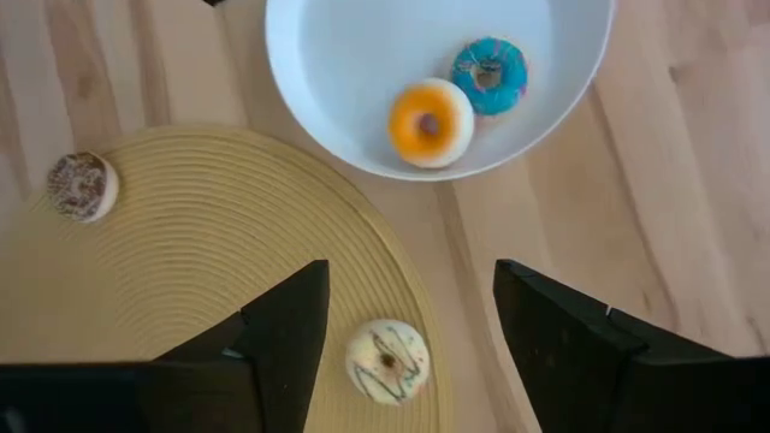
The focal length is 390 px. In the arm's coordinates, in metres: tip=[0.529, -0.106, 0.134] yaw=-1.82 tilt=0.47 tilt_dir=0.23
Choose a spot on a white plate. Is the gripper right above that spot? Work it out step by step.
White plate: at (354, 48)
Going straight down, the gripper lands at: (450, 256)
Offset right in the image ≈ -0.058 m
Offset up in the image ≈ 0.131 m
Image right, in the arm's axes = (cos(yaw), sin(yaw)) = (cos(-1.82), sin(-1.82)) = (-0.247, -0.969)
Image up, in the arm's axes = (-sin(yaw), cos(yaw)) = (0.969, -0.247)
Move = offset right · image right + offset up · image up = -0.058 · (-0.247, -0.969) + 0.131 · (0.969, -0.247) = (0.141, 0.024) m
New position = tip + move = (0.529, -0.106) + (0.141, 0.024) = (0.670, -0.082) m
Distance to move = √(0.141² + 0.024²) = 0.143 m
Lined up (within 0.02 m)? 0.143 ≥ 0.02, so no
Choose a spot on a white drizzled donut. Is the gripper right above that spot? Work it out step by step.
White drizzled donut: at (389, 359)
Going straight down, the gripper lands at: (450, 256)
Offset right in the image ≈ -0.033 m
Offset up in the image ≈ -0.059 m
Image right, in the arm's axes = (cos(yaw), sin(yaw)) = (cos(-1.82), sin(-1.82)) = (-0.247, -0.969)
Image up, in the arm's axes = (-sin(yaw), cos(yaw)) = (0.969, -0.247)
Move = offset right · image right + offset up · image up = -0.033 · (-0.247, -0.969) + (-0.059) · (0.969, -0.247) = (-0.049, 0.047) m
New position = tip + move = (0.529, -0.106) + (-0.049, 0.047) = (0.480, -0.059) m
Distance to move = √((-0.049)² + 0.047²) = 0.068 m
Lined up (within 0.02 m)? 0.068 ≥ 0.02, so no
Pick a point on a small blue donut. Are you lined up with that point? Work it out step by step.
Small blue donut: at (490, 65)
Going straight down, the gripper lands at: (450, 256)
Offset right in the image ≈ 0.024 m
Offset up in the image ≈ 0.107 m
Image right, in the arm's axes = (cos(yaw), sin(yaw)) = (cos(-1.82), sin(-1.82)) = (-0.247, -0.969)
Image up, in the arm's axes = (-sin(yaw), cos(yaw)) = (0.969, -0.247)
Move = offset right · image right + offset up · image up = 0.024 · (-0.247, -0.969) + 0.107 · (0.969, -0.247) = (0.098, -0.050) m
New position = tip + move = (0.529, -0.106) + (0.098, -0.050) = (0.627, -0.156) m
Distance to move = √(0.098² + (-0.050)²) = 0.110 m
Lined up (within 0.02 m)? 0.110 ≥ 0.02, so no
